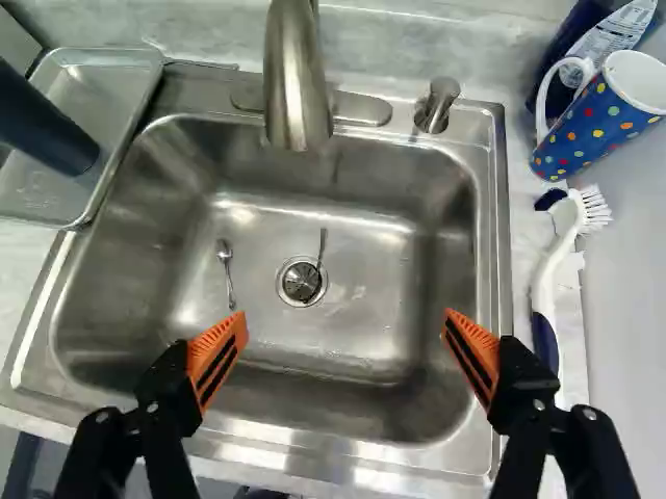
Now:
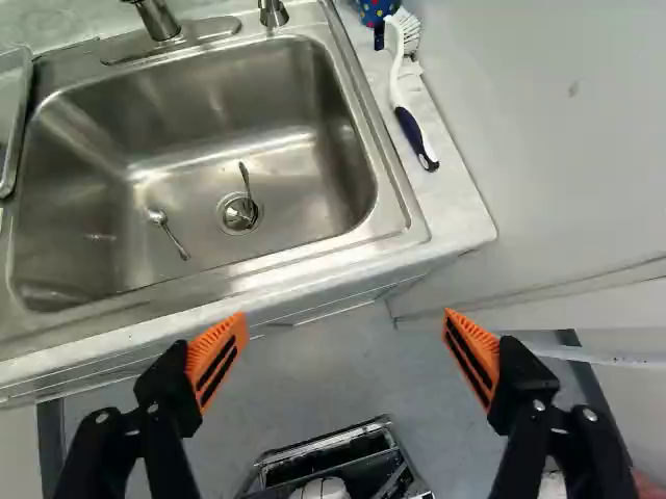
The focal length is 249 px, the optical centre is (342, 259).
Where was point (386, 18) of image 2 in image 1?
[570, 189]
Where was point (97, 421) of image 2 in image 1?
on the gripper
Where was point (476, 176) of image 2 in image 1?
hidden
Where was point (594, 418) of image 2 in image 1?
on the gripper
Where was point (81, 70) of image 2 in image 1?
[209, 100]
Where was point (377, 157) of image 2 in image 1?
hidden
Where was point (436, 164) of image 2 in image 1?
hidden
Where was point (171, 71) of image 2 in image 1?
hidden
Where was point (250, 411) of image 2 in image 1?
hidden
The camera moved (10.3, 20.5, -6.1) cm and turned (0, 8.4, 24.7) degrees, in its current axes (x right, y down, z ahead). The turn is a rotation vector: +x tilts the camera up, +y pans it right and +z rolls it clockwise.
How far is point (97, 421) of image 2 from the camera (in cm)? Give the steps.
Same point in image 1: it moves with the camera, so can't triangulate
Depth ≈ 9.7 cm
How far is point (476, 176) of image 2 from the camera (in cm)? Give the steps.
Same point in image 1: hidden, so can't triangulate
Depth ≈ 36.3 cm
